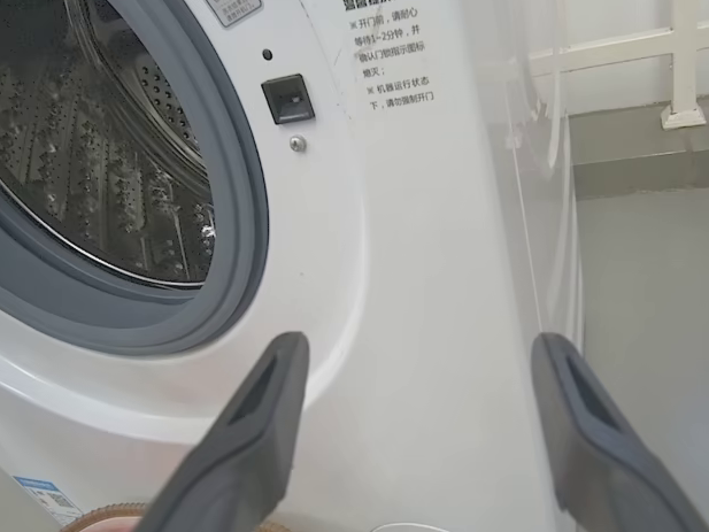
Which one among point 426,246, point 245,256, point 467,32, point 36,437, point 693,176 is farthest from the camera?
point 693,176

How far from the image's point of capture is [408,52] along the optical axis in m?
0.202

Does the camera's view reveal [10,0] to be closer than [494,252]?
No

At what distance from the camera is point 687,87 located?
784mm

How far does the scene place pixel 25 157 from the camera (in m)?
0.548

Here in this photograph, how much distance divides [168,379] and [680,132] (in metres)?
0.772

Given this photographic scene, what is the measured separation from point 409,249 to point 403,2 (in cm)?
10.4

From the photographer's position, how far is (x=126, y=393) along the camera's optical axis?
0.439 m

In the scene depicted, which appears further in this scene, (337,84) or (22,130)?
(22,130)

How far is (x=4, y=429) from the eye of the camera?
509mm

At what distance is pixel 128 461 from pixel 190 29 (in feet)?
1.172

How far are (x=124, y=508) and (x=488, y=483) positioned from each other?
31.4 cm

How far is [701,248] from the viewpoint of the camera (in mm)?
688

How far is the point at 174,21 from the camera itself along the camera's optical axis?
0.249 meters

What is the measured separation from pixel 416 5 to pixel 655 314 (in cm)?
57.0

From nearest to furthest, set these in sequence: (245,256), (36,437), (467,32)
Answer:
(467,32)
(245,256)
(36,437)

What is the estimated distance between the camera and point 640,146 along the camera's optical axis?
2.610 feet

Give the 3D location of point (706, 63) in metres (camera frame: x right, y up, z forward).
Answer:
(0.534, 0.308, 0.805)

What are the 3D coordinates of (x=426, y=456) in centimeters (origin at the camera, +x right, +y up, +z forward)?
(4.4, -11.5, 34.3)

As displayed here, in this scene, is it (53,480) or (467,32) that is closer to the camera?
(467,32)

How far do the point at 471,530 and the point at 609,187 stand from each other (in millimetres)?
609

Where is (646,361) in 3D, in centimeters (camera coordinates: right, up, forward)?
(31.5, -10.3, 58.8)

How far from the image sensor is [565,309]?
1.468 feet
